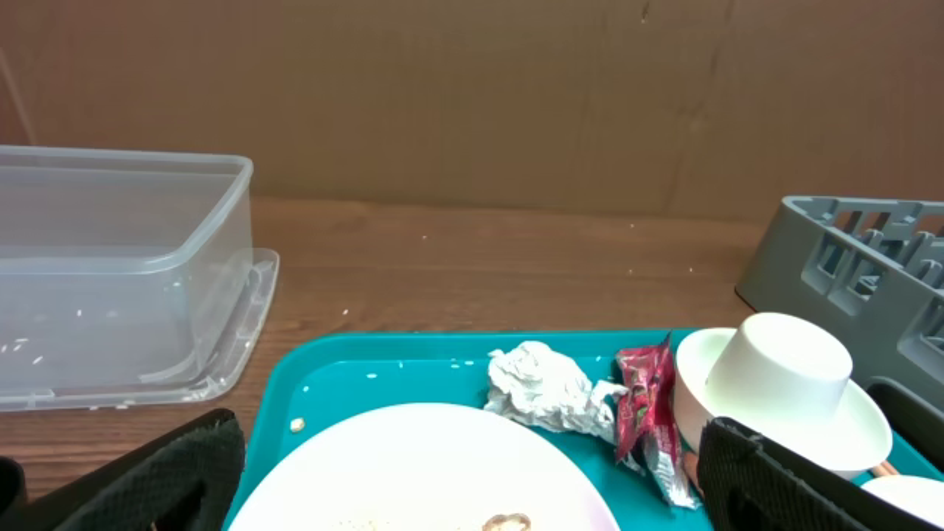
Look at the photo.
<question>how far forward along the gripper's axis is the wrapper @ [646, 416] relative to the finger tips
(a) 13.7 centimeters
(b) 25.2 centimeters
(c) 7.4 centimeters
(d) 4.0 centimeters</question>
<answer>a</answer>
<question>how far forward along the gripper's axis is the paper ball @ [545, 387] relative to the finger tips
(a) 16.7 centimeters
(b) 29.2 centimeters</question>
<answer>a</answer>
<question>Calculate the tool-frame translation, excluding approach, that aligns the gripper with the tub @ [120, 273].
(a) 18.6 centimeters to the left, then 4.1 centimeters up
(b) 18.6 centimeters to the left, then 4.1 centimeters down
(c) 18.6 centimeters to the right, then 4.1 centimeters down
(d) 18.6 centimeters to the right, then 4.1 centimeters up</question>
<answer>b</answer>
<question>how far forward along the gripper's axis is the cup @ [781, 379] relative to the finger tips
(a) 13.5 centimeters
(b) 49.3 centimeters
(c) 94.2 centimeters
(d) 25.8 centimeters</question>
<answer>a</answer>
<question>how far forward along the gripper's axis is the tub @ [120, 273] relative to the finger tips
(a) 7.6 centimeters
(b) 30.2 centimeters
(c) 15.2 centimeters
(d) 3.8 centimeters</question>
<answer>c</answer>
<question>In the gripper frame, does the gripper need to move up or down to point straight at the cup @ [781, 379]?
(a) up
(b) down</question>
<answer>b</answer>
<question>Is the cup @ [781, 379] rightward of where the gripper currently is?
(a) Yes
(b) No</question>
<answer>a</answer>
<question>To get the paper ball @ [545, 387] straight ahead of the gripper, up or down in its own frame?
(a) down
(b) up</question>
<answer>a</answer>
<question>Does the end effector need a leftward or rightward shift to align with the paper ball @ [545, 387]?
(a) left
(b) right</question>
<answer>b</answer>
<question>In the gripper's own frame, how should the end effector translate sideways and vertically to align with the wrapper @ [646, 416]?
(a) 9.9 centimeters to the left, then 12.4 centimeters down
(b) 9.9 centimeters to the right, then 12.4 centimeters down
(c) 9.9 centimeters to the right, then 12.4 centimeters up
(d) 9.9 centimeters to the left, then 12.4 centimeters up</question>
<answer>b</answer>
